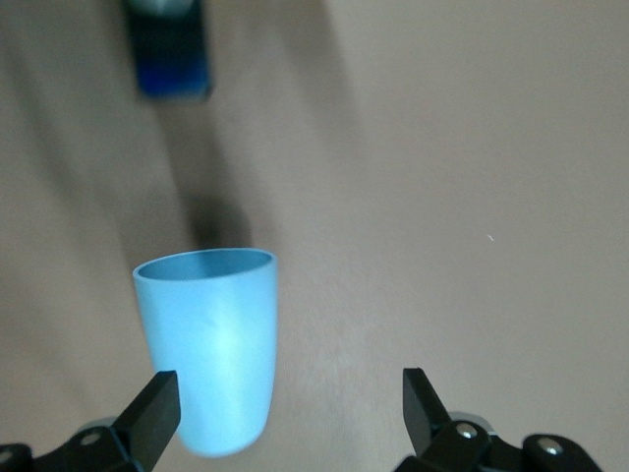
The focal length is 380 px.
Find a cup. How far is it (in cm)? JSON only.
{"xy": [206, 302], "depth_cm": 17.3}
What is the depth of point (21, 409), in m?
0.230
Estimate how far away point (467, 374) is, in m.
0.293
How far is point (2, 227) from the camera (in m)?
0.225
